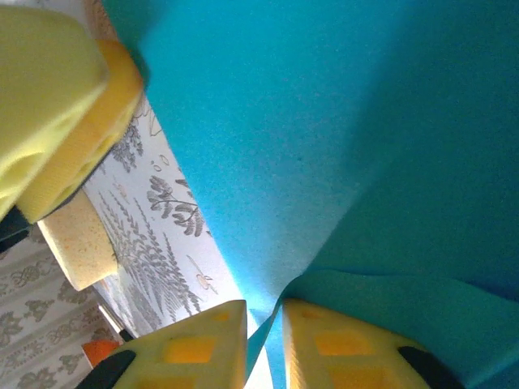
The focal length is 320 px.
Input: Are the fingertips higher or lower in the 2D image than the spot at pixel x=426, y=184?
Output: Lower
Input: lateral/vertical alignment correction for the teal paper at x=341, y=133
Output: Right: 1cm, then up: 6cm
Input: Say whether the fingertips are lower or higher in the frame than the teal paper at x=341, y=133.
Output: Lower
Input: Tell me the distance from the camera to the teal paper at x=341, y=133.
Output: 6cm
